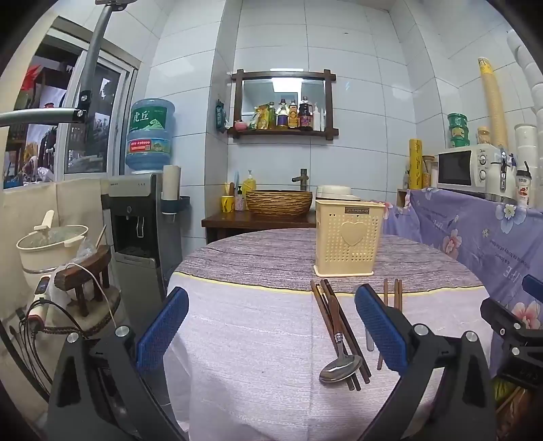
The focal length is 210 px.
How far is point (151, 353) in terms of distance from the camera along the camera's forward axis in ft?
0.195

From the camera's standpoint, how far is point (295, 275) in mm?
435

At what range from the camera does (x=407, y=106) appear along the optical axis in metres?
1.231

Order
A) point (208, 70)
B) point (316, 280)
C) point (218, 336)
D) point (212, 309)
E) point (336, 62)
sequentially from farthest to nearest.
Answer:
point (336, 62) > point (208, 70) > point (316, 280) > point (212, 309) > point (218, 336)

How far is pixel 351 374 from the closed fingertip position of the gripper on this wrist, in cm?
13.4

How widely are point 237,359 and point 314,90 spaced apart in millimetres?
1665

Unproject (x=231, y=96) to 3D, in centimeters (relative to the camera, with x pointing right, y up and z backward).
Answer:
(-31.5, 101.5, -135.6)

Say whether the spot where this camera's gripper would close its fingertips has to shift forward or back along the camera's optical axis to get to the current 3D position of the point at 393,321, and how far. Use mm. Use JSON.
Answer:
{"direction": "back", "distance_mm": 62}

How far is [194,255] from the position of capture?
53.8cm

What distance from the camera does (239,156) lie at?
145.6 centimetres

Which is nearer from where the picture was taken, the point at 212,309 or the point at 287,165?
the point at 212,309

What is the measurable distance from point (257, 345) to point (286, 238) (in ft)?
1.653

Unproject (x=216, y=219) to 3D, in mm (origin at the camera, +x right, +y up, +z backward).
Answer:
(-305, 45, -1106)

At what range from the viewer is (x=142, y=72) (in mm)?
903

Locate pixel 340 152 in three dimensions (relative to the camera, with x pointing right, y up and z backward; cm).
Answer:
(49.8, 54.3, -138.7)

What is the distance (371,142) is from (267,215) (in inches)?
38.84

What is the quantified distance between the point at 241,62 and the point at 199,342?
1844mm

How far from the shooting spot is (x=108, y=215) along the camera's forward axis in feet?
2.862

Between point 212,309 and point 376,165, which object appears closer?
point 212,309

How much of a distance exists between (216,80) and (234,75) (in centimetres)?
35.1

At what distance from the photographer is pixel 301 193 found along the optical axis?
1.083 metres

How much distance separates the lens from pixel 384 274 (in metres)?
0.424

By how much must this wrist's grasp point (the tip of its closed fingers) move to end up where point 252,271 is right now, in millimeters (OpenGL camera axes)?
(-43, -63, -323)

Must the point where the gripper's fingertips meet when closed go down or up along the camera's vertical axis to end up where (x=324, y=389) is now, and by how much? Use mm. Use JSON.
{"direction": "down", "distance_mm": 129}

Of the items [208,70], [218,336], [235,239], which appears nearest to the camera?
[218,336]

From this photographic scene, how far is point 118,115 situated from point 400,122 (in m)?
1.999

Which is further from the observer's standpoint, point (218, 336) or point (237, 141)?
point (237, 141)
